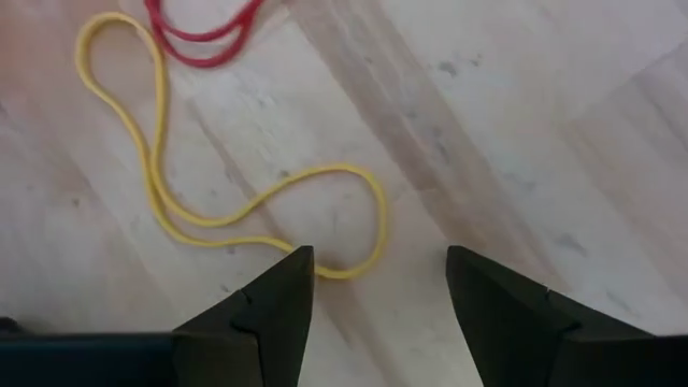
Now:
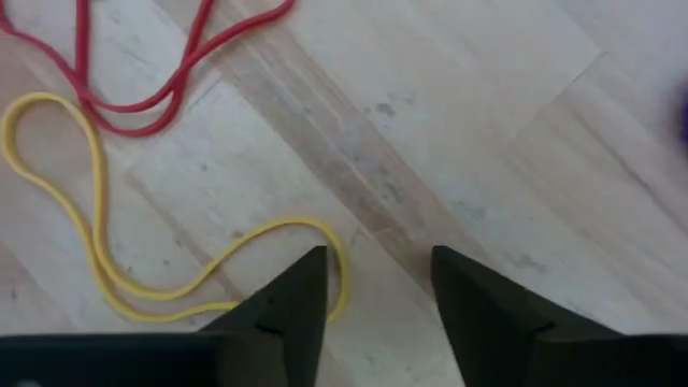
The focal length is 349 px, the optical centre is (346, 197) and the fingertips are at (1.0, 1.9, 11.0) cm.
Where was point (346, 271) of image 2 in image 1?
[385, 224]
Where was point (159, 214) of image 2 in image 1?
[213, 145]
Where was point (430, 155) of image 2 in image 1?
[487, 121]
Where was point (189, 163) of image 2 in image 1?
[248, 99]
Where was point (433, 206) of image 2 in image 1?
[481, 173]
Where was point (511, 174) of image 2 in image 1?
[566, 152]
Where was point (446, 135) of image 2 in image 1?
[506, 104]
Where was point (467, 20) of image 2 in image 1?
out of view
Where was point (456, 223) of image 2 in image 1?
[501, 192]
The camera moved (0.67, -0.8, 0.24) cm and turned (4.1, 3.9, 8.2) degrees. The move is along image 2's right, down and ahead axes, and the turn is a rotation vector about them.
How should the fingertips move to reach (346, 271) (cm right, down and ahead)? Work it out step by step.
Same point in image 1: (385, 224)
Lens distortion: small
With the camera's turn undone = (385, 224) rotated by (-4.1, -3.9, -8.2) degrees = (367, 245)
Parallax in y = 245 − 271 = -26 px
Pixels from centre = 245 − 197 = 48 px
Depth = (focal length × move down − pixels from centre × move ahead) / parallax = (349 × (-0.8) − 48 × 0.24) / (-26) = (-279.2 − 11.52) / (-26) = -290.72 / (-26) = 11.2 cm
Right of the camera = (x − centre x) × depth / focal length = (346 − 346) × 11.2 / 349 = 0.0 cm
Down from the camera = (y − centre y) × depth / focal length = (271 − 197) × 11.2 / 349 = 2.4 cm
Offset = (right, down, depth) − fingertips = (0.0, 2.4, 11.2) − (1.0, 1.9, 11.0) = (-1.0, 0.5, 0.2) cm
Would the fingertips close on that exact spot? yes
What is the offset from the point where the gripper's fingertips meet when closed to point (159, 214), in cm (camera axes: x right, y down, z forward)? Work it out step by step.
Same point in image 1: (213, 145)
Lens distortion: small
With the camera's turn undone = (213, 145) rotated by (-4.1, -3.9, -8.2) degrees = (182, 191)
Parallax in x = 182 − 159 = 23 px
Pixels from centre = 182 − 346 = -164 px
Depth = (focal length × move right − pixels from centre × move ahead) / parallax = (349 × 0.67 − (-164) × 0.24) / 23 = (233.83 − (-39.36)) / 23 = 273.19 / 23 = 11.9 cm
Right of the camera = (x − centre x) × depth / focal length = (159 − 346) × 11.9 / 349 = -6.4 cm
Down from the camera = (y − centre y) × depth / focal length = (214 − 197) × 11.9 / 349 = 0.6 cm
Offset = (right, down, depth) − fingertips = (-6.4, 0.6, 11.9) − (1.0, 1.9, 11.0) = (-7.4, -1.3, 0.9) cm
Would the fingertips close on that exact spot? no
